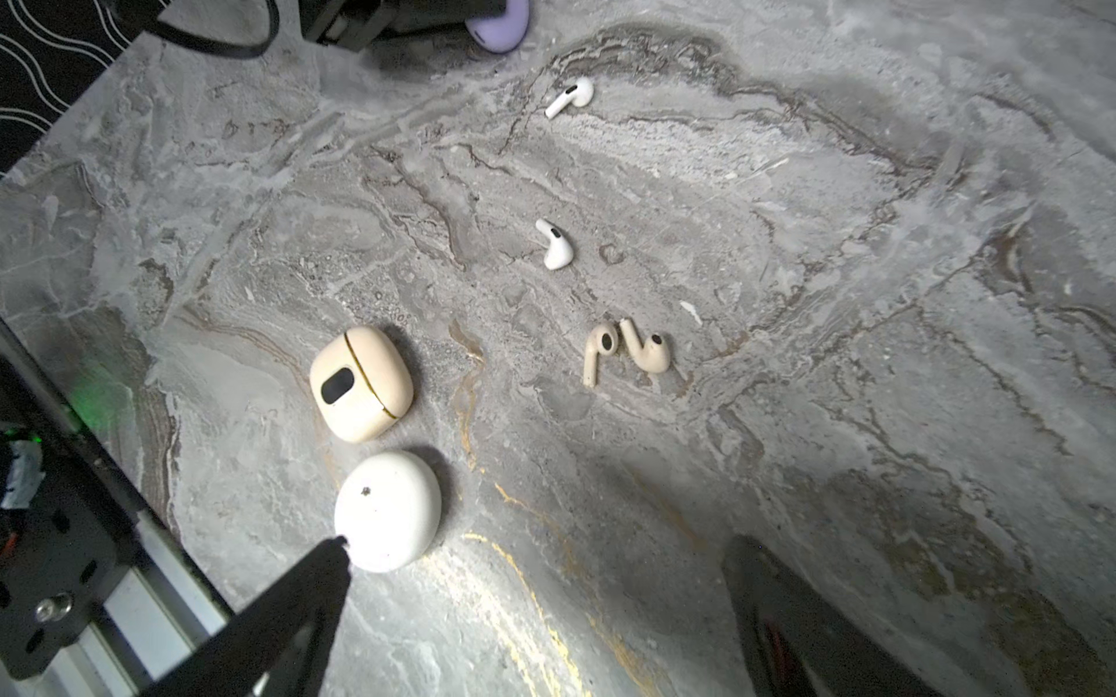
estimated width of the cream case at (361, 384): 46 millimeters
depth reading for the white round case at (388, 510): 173 millimeters
